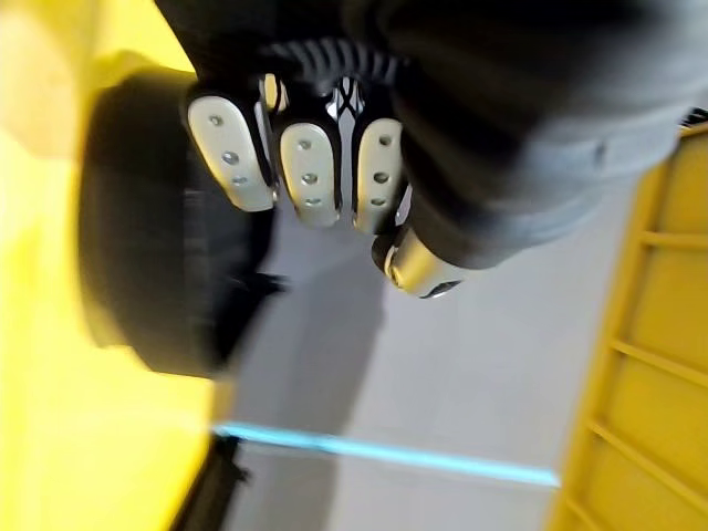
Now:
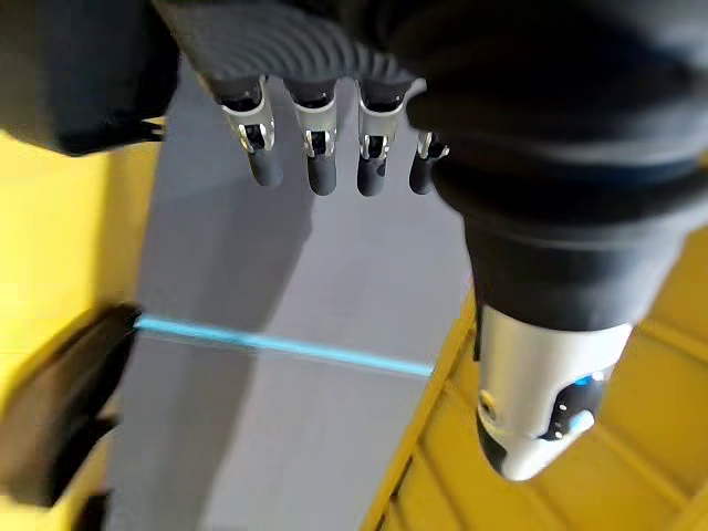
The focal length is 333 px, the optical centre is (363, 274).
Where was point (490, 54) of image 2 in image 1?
on the gripper
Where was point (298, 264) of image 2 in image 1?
[374, 362]
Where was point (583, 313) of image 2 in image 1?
on the gripper
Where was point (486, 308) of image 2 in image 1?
on the gripper
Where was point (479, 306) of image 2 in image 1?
on the gripper
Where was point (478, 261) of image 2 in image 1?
on the gripper
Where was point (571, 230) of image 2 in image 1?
on the gripper
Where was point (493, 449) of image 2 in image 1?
on the gripper
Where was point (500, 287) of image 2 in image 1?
on the gripper
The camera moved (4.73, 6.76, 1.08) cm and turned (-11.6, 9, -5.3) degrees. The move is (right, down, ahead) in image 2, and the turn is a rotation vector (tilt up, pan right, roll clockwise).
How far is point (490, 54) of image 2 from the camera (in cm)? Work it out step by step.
In image 1: it moves with the camera, so can't triangulate
Estimated depth ~ 4.7 cm
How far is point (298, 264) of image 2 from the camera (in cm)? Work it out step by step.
In image 1: (374, 362)
Lens distortion: small
Corrected for the turn = (374, 362) rotated by (11.6, -9, 5.3) degrees = (317, 291)
Parallax in y = 291 - 264 = 27 px
Pixels from centre = 291 - 274 = 17 px
Depth = (focal length * move down - pixels from centre * move ahead) / parallax = (333 * 6.76 - 17 * 1.08) / 27 = (2251.08 - 18.36) / 27 = 2232.72 / 27 = 82.7 cm
